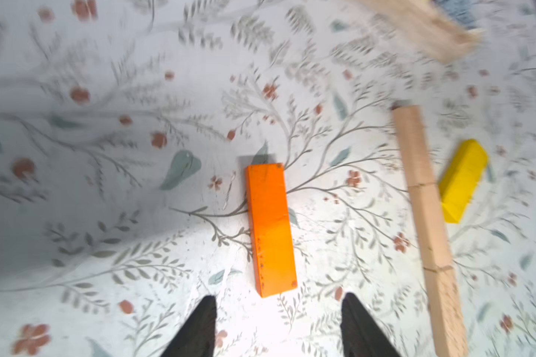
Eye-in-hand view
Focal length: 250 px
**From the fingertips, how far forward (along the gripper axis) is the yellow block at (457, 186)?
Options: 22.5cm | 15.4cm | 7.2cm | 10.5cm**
15.4cm

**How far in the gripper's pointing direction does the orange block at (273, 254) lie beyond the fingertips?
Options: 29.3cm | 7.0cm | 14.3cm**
7.0cm

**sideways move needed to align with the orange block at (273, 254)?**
0.2cm left

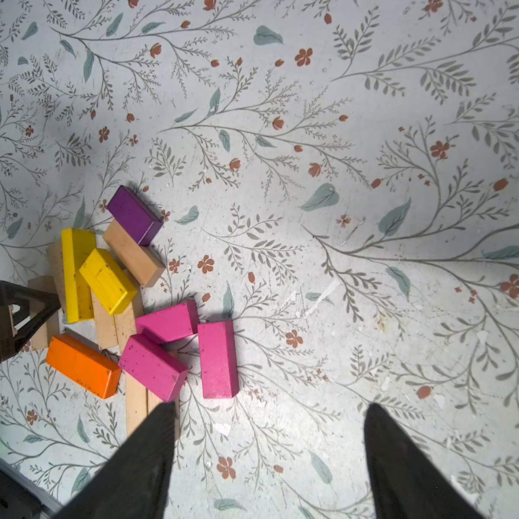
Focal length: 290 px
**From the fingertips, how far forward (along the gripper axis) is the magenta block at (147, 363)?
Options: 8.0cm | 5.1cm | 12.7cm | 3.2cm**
12.7cm

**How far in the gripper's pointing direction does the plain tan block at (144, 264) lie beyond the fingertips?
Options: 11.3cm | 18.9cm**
18.9cm

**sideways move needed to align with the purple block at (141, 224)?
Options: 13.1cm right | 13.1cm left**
13.1cm left

